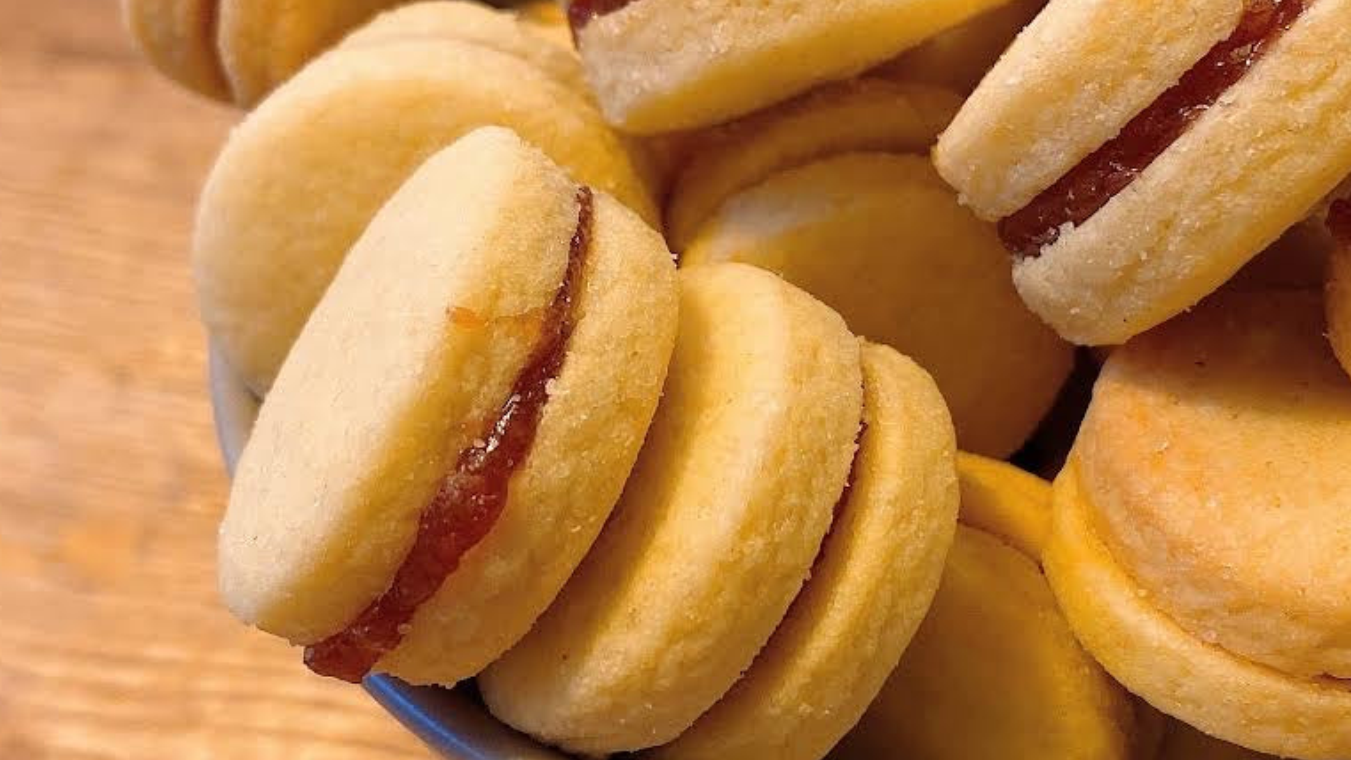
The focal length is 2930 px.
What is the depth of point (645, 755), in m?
0.243
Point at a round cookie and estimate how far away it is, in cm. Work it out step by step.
Pixel: (453, 421)
Opposite edges: (315, 666), (581, 187)
Size in pixels = √((581 - 315)² + (666 - 187)²) = 548 px
Actual size ≈ 4.4 cm
Depth = focal length × actual size / size in pixels = 2930 × 4.4 / 548 = 23.5 cm
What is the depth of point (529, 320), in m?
0.237
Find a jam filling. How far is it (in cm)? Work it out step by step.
Pixel: (466, 490)
Opposite edges: (355, 677), (593, 197)
Size in pixels = √((593 - 355)² + (677 - 197)²) = 536 px
Actual size ≈ 4.3 cm
Depth = focal length × actual size / size in pixels = 2930 × 4.3 / 536 = 23.5 cm
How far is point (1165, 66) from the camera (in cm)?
23.9
